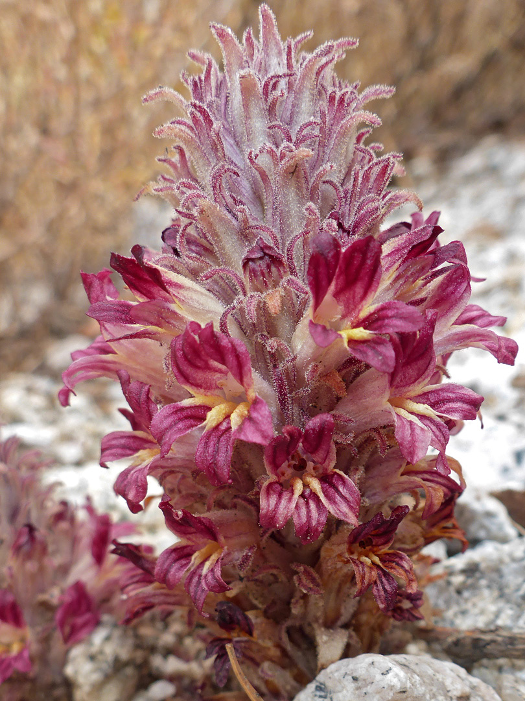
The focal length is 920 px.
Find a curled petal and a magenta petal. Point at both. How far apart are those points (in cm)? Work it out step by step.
Curled petal: at (479, 341), depth ≈ 18.1 cm
Magenta petal: at (209, 359), depth ≈ 16.5 cm
Offset in the image plane ≈ 5.2 cm
Depth offset = 18.1 - 16.5 = 1.6 cm
Straight-line distance = √(offset in the image plane² + depth offset²) = √(5.2² + 1.6²) = 5.4 cm
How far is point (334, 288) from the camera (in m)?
0.166
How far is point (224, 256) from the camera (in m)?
0.182
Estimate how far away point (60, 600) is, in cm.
22.8
